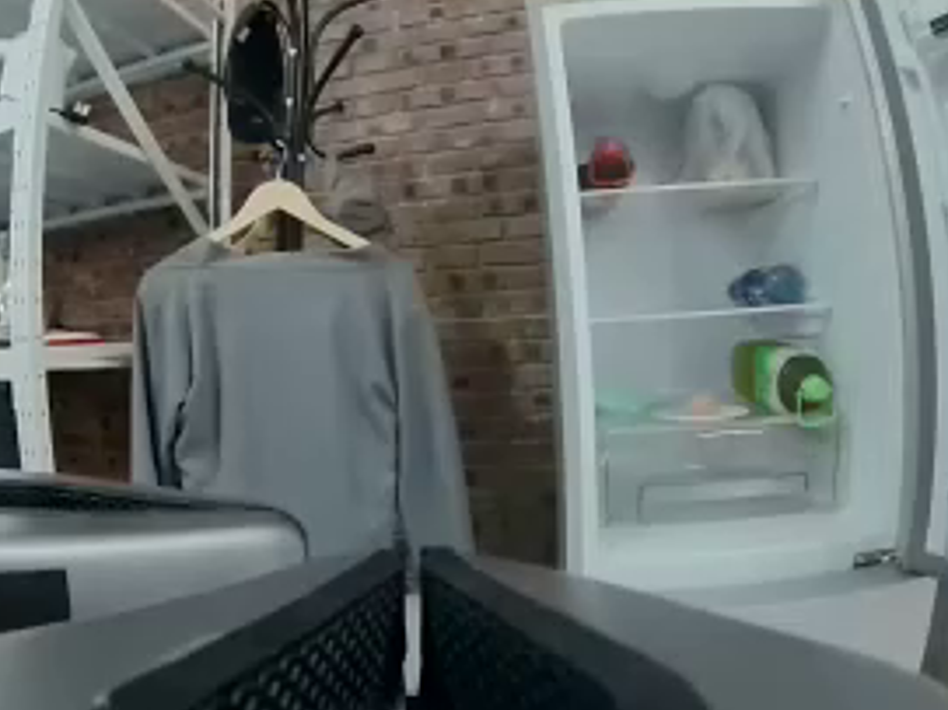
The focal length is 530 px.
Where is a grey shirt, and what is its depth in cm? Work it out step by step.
Location: (292, 382)
Endpoints: (134, 396), (446, 396)
Span in pixels = 446 - 134 = 312 px
Actual span ≈ 47.7 cm
Depth = focal length × actual span / span in pixels = 530 × 47.7 / 312 = 81.0 cm
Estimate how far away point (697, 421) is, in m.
0.711
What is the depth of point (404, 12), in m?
1.283
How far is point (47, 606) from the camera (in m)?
0.078
